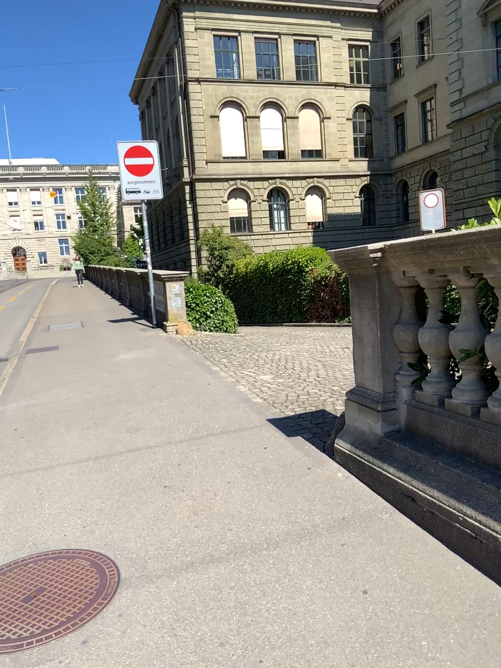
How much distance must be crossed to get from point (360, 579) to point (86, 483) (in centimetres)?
197

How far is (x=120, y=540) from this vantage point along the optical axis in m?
2.80

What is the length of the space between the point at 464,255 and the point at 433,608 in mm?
1497

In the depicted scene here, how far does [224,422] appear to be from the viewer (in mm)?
4410

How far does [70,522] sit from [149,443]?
1.17m

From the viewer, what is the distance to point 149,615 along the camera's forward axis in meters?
2.20

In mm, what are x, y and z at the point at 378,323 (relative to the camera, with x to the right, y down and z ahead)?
(738, -49, 3230)

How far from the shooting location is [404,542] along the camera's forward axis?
102 inches

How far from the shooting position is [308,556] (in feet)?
8.30

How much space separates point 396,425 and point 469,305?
0.85m

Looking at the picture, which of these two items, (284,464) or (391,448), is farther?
(284,464)

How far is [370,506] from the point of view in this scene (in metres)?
2.95

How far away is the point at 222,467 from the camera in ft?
11.9

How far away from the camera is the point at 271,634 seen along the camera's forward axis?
206 centimetres

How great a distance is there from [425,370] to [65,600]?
6.93 feet

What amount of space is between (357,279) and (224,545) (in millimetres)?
1698

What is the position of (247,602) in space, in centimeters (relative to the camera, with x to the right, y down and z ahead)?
(-1, 109, 223)

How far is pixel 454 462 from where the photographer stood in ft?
8.73

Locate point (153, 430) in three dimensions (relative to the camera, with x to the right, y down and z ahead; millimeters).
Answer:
(-779, 786, 4430)
